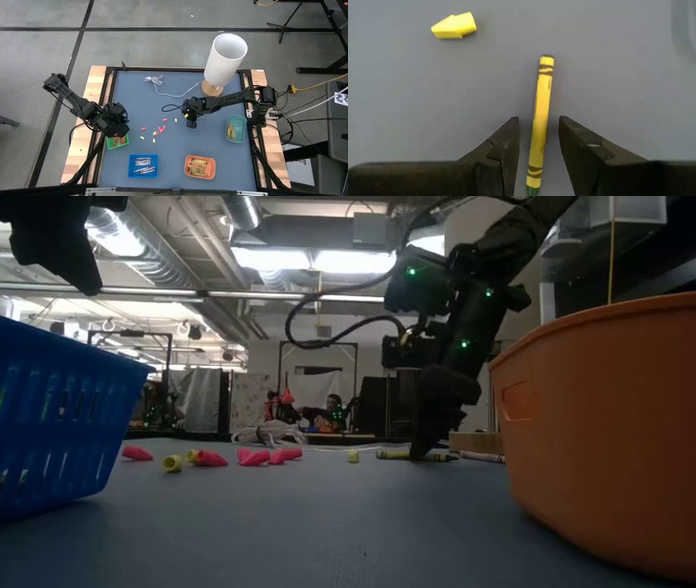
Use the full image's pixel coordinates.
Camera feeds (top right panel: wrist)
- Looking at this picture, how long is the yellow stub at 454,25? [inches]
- Based on the photo, the length of the yellow stub at 454,25 is estimated at 1.0 inches.
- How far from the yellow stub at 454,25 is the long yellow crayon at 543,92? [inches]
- Going straight from the long yellow crayon at 543,92 to the yellow stub at 454,25 covers 2.6 inches.
